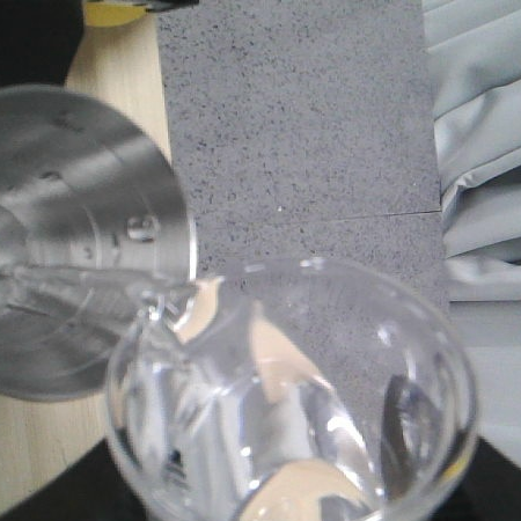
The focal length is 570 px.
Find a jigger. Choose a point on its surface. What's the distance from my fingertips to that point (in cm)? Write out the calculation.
Where the fingertips would meet: pixel (298, 419), depth ≈ 11.7 cm
Jigger: pixel (39, 178), depth ≈ 10.3 cm
Ahead = object depth - fingertip depth = 10.3 - 11.7 = -1.4 cm
Right of the fingertips ≈ -4.7 cm
Down from the fingertips ≈ -4.7 cm
Distance = √(ahead² + right² + down²) = √((-1.4)² + (-4.7)² + (-4.7)²) = 6.8 cm
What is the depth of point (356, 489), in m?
0.097
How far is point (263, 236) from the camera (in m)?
0.335
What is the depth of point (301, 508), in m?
0.094
